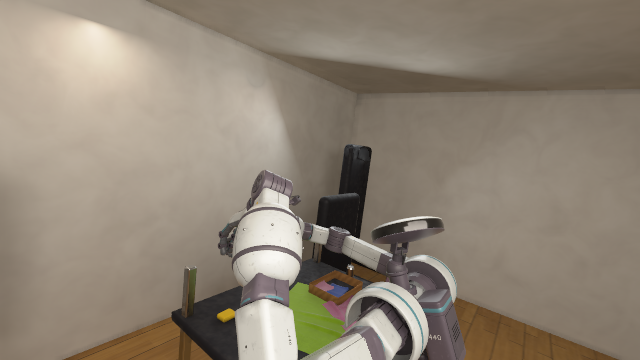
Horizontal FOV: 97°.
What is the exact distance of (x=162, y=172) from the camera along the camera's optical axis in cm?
243.0

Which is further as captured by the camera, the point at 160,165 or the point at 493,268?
the point at 493,268

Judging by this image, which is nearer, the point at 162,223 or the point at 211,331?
the point at 211,331

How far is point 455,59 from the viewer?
257.2cm

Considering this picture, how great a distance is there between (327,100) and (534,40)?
249.1 centimetres

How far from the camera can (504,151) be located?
344.2cm

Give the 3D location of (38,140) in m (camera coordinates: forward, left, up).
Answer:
(1.800, 1.786, 0.251)

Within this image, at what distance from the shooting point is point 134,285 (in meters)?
2.404

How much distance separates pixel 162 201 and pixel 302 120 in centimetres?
194.5

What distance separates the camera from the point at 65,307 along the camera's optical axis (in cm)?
205.4

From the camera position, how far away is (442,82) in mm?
3376

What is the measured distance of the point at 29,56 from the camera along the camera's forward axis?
1710mm

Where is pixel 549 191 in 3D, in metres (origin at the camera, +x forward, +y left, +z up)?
(3.192, -2.582, -0.129)

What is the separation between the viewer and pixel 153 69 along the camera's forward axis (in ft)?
7.368

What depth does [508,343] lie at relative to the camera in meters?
2.934

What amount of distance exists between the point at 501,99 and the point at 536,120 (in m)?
0.450

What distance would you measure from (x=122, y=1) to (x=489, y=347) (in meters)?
4.348

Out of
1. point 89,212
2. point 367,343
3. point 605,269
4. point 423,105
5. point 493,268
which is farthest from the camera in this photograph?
point 423,105

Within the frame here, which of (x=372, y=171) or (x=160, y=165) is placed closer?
(x=160, y=165)

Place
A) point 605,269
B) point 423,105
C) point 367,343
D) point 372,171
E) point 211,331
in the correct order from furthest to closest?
point 372,171, point 423,105, point 605,269, point 211,331, point 367,343

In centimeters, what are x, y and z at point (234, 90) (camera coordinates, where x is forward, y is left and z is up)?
(284.8, 85.8, 89.8)

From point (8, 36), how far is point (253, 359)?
2345mm

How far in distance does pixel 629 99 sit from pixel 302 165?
351.5 cm
